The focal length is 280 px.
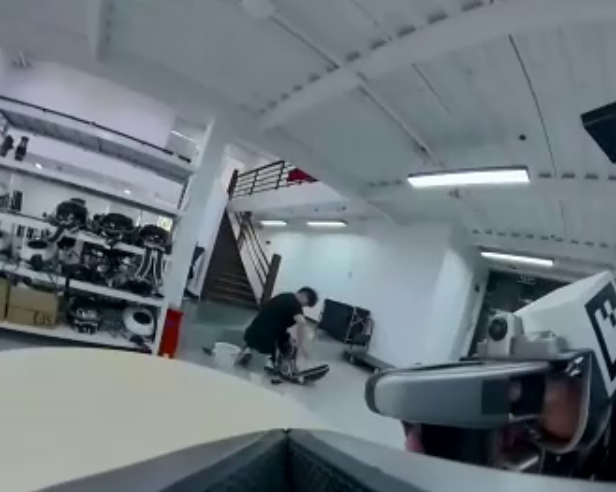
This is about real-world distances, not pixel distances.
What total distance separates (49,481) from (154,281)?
238.1 centimetres

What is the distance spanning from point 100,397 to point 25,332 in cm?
233.2

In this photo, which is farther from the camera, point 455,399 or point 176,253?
point 176,253

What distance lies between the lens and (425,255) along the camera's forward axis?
4.893 metres

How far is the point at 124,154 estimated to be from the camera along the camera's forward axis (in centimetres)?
237.1

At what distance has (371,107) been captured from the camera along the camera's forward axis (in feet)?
9.003

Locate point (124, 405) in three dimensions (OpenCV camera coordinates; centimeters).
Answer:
(-39.7, 33.4, 47.2)

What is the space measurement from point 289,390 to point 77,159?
7836 mm

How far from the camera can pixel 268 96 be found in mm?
2987

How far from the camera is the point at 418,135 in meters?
2.909

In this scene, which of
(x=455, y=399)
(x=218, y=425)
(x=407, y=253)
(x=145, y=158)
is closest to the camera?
(x=455, y=399)

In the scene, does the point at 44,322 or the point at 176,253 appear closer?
the point at 44,322

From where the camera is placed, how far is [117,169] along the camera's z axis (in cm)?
681.4

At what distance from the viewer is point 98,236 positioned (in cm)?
200.7

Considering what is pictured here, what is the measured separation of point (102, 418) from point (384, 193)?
444.1cm

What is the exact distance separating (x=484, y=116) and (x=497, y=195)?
1.583 metres

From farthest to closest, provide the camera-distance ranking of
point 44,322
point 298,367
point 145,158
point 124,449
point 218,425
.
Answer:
1. point 298,367
2. point 145,158
3. point 44,322
4. point 218,425
5. point 124,449

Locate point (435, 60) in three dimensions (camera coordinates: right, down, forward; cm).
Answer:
(95.3, -140.9, 190.9)

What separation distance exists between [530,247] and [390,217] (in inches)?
99.31

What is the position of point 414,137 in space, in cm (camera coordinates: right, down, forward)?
(111.8, -115.9, 288.2)

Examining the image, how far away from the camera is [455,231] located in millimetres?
4843

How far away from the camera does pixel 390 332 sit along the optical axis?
4917 mm

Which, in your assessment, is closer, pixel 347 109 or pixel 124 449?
pixel 124 449
